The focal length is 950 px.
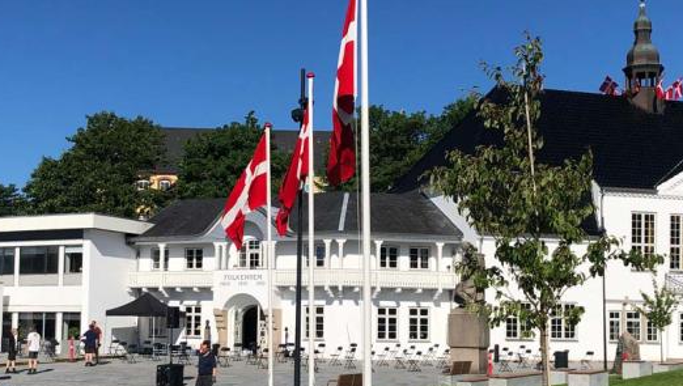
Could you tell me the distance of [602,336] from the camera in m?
47.2

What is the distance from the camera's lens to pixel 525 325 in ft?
37.4

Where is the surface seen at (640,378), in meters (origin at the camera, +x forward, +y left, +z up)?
(24.25, -7.60, -4.73)

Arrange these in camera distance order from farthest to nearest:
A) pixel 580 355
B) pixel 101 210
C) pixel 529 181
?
pixel 101 210
pixel 580 355
pixel 529 181

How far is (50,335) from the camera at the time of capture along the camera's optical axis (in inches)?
2060

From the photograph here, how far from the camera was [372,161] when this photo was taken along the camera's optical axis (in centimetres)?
7176

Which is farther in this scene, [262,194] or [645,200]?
[645,200]

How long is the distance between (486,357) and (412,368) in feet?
46.4

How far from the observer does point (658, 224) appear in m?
47.8

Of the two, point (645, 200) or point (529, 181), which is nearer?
point (529, 181)

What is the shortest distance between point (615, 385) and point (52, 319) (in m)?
37.1

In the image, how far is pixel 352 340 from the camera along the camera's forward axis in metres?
48.6

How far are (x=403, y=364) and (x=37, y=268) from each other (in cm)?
2270

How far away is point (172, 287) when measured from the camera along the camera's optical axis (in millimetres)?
52521

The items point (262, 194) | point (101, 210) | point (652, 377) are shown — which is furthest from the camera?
point (101, 210)

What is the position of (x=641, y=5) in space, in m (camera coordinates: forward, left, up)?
(57.41, -17.74, 11.04)

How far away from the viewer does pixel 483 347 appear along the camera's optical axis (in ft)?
86.9

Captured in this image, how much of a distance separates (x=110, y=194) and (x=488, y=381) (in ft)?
165

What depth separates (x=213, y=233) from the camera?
5163 centimetres

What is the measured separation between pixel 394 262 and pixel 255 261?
7719mm

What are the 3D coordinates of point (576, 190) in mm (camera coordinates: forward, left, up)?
(11577, -2831, 28)

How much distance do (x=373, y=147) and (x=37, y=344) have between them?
3891 centimetres

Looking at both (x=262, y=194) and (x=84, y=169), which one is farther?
(x=84, y=169)
